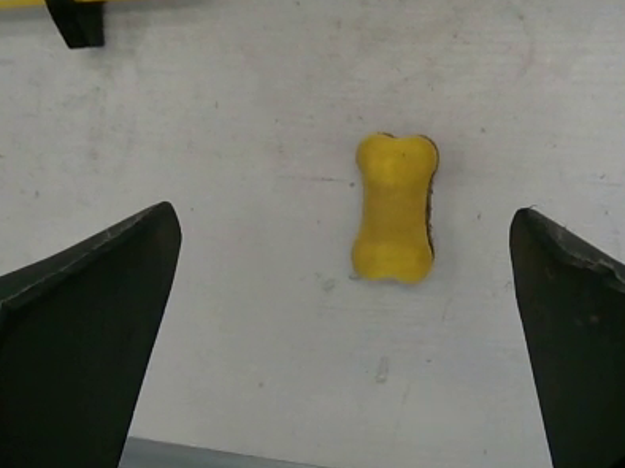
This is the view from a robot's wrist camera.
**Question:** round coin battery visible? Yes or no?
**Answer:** No

**Question:** Where in the image do you see an eraser block, and how far from the camera (in cm)?
**Answer:** (395, 207), 30.5 cm

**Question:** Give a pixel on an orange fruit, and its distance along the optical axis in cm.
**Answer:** No orange fruit in view, so I can't say.

